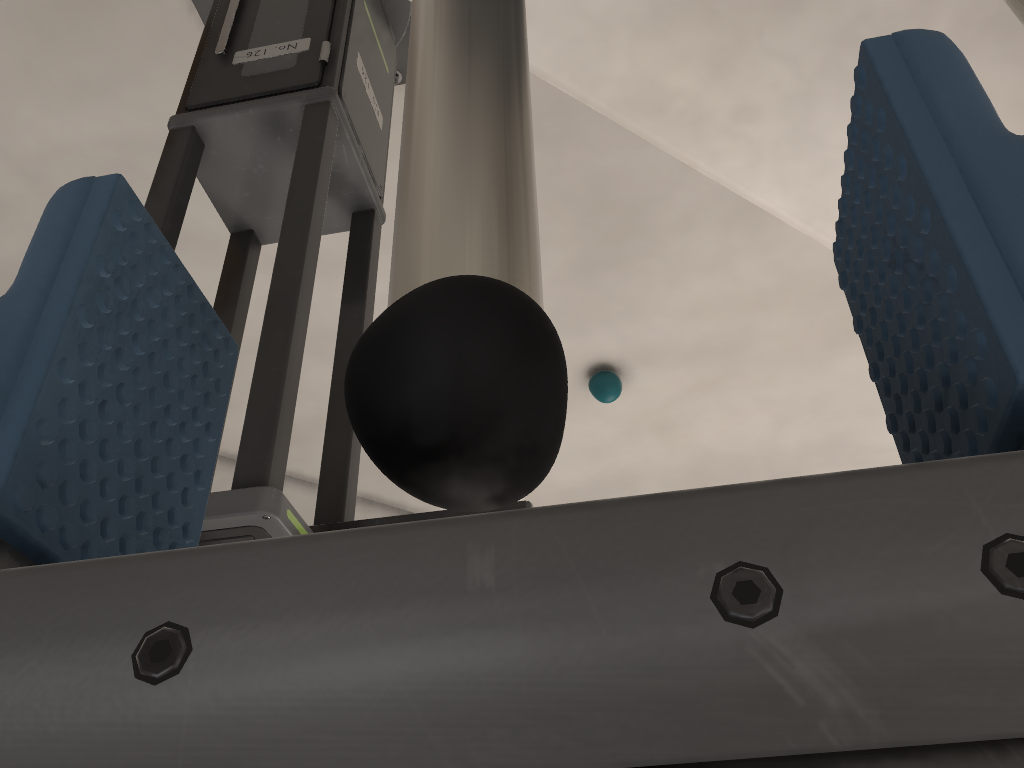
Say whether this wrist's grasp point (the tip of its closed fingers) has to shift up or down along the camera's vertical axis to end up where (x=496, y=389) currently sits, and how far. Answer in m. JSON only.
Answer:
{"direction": "down", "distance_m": 0.025}

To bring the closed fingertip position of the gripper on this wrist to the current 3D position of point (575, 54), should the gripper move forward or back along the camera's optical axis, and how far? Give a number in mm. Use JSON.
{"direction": "forward", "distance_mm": 397}

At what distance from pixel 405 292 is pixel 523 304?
0.81 inches

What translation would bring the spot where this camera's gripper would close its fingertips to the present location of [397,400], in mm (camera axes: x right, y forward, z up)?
(-14, -5, -26)

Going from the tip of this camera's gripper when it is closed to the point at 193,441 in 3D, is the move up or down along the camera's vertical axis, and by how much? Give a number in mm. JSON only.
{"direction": "down", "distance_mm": 32}

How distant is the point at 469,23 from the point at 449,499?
4.00 inches

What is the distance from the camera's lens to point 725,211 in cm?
157.9

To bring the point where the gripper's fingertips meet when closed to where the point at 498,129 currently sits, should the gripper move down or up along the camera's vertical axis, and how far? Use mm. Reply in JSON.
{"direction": "up", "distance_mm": 22}

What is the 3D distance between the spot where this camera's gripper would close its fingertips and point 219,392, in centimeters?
5.1

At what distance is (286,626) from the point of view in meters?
0.067

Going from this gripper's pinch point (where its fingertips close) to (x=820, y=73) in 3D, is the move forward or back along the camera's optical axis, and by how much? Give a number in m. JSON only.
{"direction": "forward", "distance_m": 0.411}

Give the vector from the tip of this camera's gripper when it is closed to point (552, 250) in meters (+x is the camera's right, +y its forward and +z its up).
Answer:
(0.075, 1.515, 0.218)

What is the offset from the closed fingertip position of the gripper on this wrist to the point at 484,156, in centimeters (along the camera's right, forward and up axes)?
(-0.3, 2.7, 1.5)

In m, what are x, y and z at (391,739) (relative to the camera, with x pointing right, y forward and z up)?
(-0.008, 0.061, -0.024)

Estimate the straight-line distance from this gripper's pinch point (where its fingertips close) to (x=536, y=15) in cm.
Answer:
41.9

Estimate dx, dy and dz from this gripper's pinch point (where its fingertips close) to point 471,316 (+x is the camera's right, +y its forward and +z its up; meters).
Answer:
(-0.004, -0.003, -0.014)

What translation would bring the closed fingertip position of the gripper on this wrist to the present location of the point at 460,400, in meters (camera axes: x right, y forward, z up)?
(-0.005, -0.006, -0.026)

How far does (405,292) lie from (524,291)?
0.061ft

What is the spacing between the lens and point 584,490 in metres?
2.319

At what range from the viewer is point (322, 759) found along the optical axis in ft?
0.200
